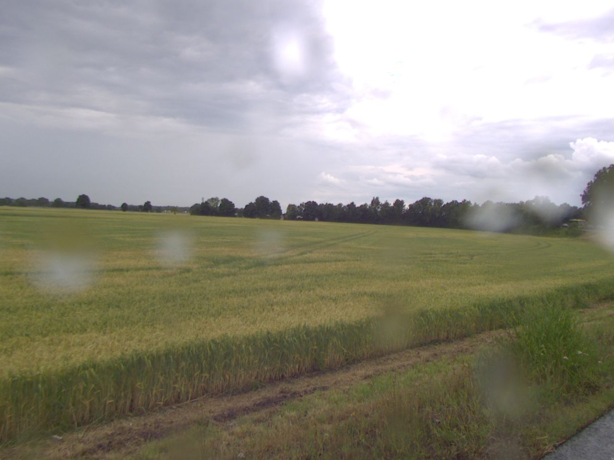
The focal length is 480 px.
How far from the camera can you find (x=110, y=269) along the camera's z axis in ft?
58.6

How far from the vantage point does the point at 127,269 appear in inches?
718

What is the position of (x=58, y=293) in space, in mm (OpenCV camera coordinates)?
(-5961, 1460, 11380)

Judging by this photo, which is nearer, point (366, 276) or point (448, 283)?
point (448, 283)

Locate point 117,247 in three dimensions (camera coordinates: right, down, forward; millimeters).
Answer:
(-11384, 1027, 28649)

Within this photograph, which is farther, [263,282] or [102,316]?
[263,282]

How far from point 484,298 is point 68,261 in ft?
53.9

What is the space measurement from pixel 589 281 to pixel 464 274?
4.40 m

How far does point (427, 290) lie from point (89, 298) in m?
9.33

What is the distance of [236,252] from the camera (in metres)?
29.2

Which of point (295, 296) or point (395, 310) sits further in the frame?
point (295, 296)

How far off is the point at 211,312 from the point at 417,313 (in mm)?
4202

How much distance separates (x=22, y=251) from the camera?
953 inches

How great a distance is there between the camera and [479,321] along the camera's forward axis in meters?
11.4

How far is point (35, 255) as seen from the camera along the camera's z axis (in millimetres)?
22201

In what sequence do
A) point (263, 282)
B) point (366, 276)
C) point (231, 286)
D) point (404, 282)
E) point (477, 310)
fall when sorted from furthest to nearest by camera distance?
point (366, 276), point (404, 282), point (263, 282), point (231, 286), point (477, 310)

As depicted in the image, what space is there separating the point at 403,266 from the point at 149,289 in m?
14.0

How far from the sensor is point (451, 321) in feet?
34.6

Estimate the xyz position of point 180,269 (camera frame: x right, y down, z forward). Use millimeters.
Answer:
(-5022, 1529, 18997)

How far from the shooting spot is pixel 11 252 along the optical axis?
23107mm

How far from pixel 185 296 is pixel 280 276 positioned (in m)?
5.91

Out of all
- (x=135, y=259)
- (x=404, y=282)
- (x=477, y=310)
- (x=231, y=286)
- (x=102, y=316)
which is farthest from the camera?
(x=135, y=259)

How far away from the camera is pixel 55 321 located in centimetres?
838
